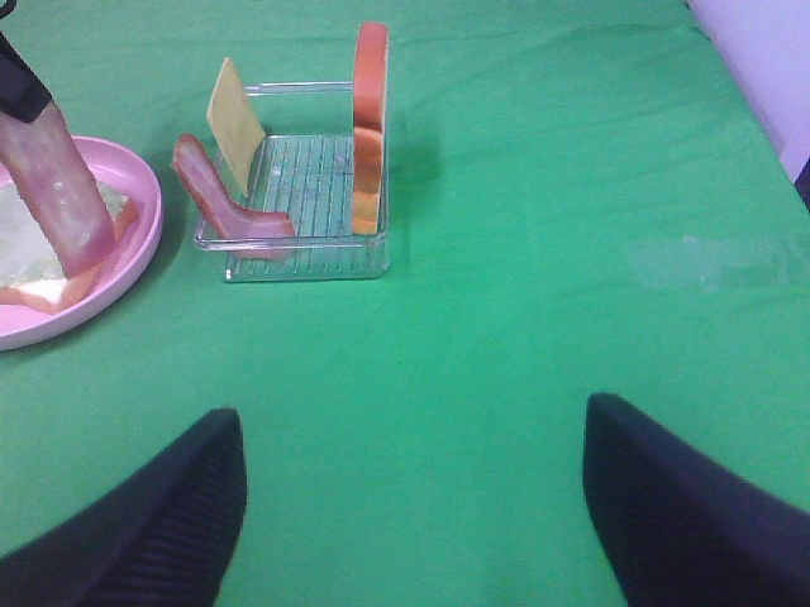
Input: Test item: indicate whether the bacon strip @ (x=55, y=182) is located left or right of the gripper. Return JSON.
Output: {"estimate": "left"}
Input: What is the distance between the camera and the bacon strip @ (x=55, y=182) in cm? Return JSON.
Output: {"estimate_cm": 41.5}
